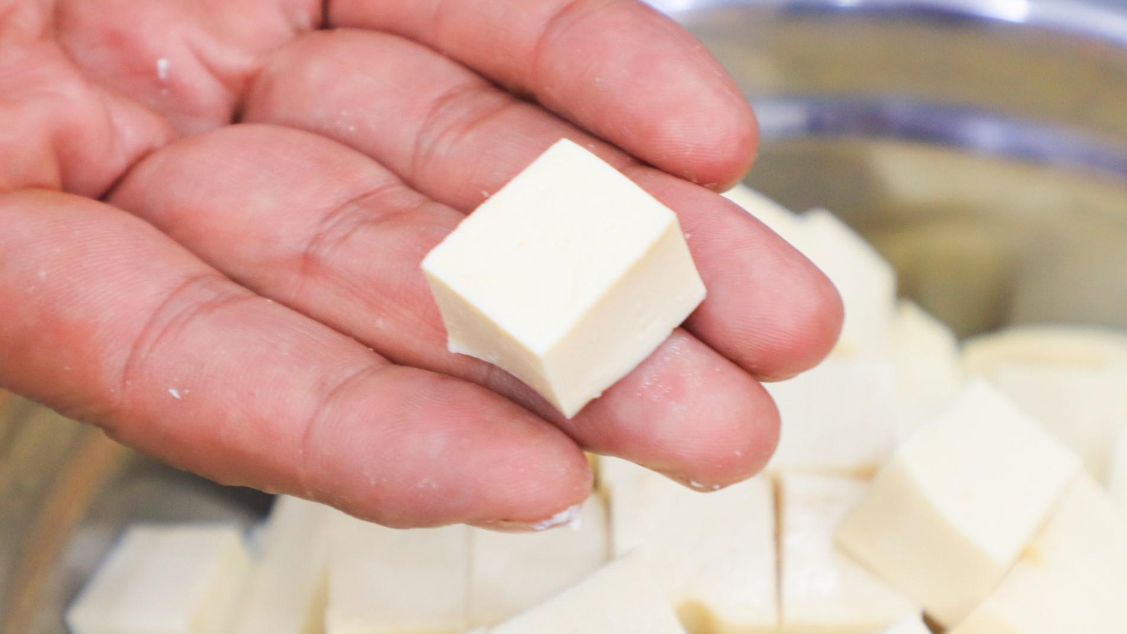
From the camera, how far is the cube of tofu in palm at x=566, y=276? Answer: approx. 8.6 inches
